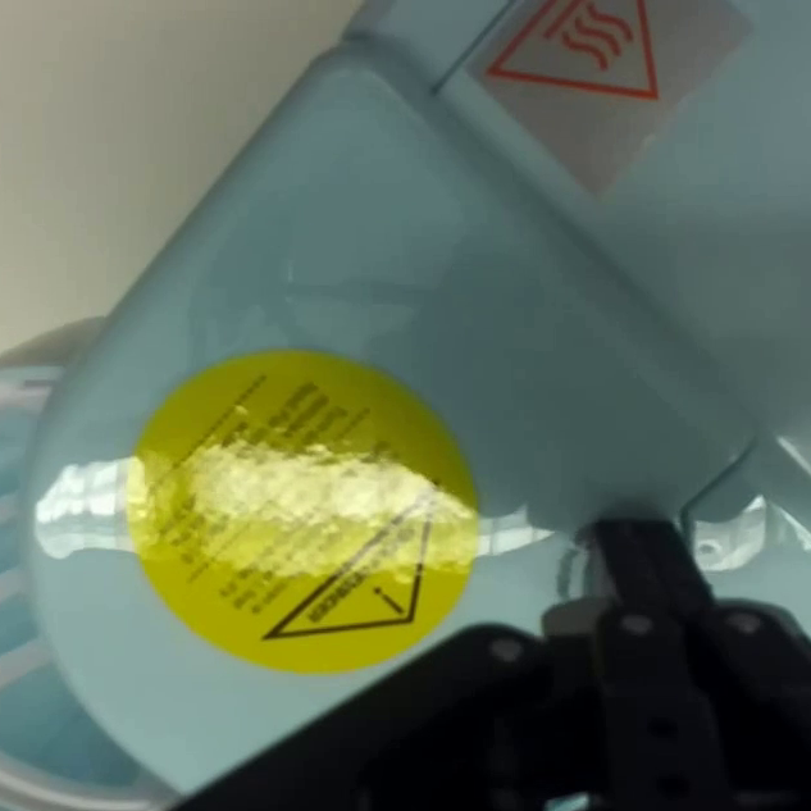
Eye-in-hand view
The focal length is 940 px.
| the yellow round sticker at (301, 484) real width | 6.5 cm |
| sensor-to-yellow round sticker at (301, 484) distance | 17.0 cm |
